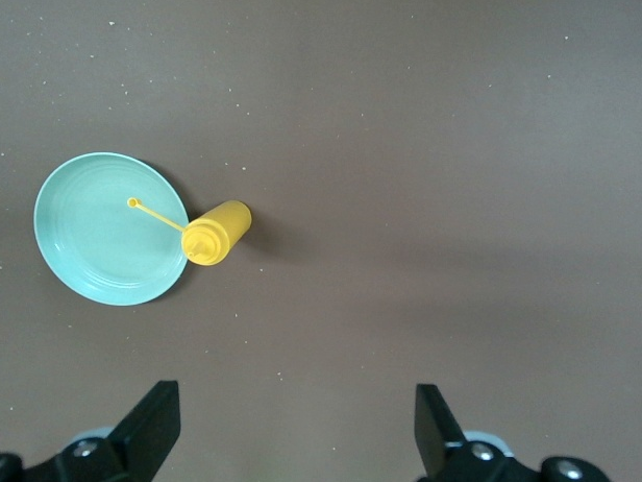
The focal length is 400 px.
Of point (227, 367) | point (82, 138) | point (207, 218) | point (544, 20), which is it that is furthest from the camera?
point (227, 367)

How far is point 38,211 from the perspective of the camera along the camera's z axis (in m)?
0.509

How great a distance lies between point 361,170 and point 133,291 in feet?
1.120

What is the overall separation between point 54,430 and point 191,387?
0.742ft

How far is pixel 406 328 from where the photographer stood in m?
0.564

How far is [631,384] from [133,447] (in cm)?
70.6

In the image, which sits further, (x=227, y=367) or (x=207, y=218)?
(x=227, y=367)

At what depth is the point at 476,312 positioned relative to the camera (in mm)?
558

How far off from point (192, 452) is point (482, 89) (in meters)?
0.660

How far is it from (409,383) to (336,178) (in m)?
0.314

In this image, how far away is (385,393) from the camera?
0.588 metres

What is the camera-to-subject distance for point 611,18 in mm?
474

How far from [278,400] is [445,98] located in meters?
0.475

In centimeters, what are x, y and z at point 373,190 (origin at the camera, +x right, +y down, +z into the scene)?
(6.8, -6.5, 52.3)

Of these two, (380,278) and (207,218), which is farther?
(380,278)

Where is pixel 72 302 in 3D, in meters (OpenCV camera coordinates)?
(-0.347, 0.085, 0.564)

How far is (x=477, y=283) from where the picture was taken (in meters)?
0.548

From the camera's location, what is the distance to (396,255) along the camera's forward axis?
0.541 metres

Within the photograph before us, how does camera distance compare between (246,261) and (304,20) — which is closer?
(304,20)

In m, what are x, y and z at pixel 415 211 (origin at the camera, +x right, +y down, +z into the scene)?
(0.124, -0.039, 0.528)

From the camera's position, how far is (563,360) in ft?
1.877

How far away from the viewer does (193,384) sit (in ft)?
1.936

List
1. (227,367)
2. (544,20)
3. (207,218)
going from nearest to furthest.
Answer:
1. (207,218)
2. (544,20)
3. (227,367)
